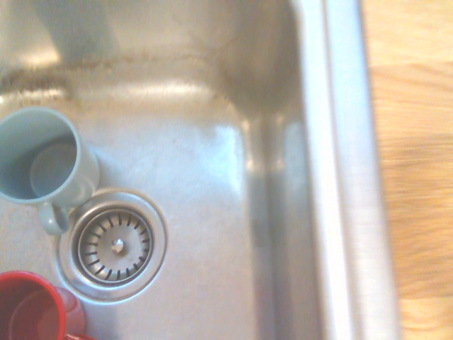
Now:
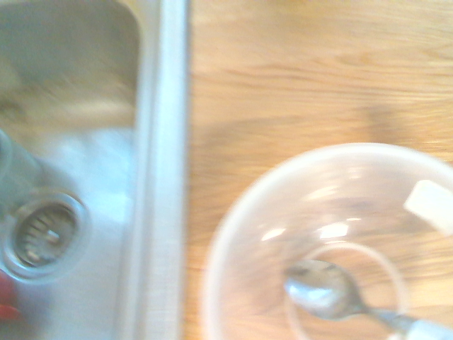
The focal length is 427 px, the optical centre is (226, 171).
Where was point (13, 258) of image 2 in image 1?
[72, 271]
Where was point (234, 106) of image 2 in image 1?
[428, 115]
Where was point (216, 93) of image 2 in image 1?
[401, 96]
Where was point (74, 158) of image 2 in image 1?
[141, 151]
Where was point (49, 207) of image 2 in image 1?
[112, 210]
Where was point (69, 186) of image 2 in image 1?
[137, 186]
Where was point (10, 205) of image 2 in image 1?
[68, 208]
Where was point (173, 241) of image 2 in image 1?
[385, 298]
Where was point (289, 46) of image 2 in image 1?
out of view
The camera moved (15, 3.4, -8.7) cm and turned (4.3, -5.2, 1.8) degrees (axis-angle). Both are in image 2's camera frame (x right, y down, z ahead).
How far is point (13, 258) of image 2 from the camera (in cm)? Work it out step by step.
Match in image 1: (72, 271)
Lens distortion: small
Without the rotation = (72, 271) rotated by (-4.3, 5.2, -1.8) degrees = (115, 306)
Shift in x = 115 - 13 = 102 px
Pixels from centre = 115 - 226 = -111 px
Depth = (focal length * move right - pixels from centre * move ahead) / shift = (427 * 15 - (-111) * (-8.7)) / 102 = (6405 - 965.7) / 102 = 5439.3 / 102 = 53.3 cm
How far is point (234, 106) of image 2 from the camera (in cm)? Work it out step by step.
Match in image 1: (428, 115)
Lens distortion: small
Without the rotation = (428, 115) rotated by (-4.3, 5.2, -1.8) degrees = (474, 138)
Shift in x = 474 - 234 = 240 px
Pixels from centre = 474 - 226 = 248 px
Depth = (focal length * move right - pixels from centre * move ahead) / shift = (427 * 15 - 248 * (-8.7)) / 240 = (6405 - (-2157.6)) / 240 = 8562.6 / 240 = 35.7 cm
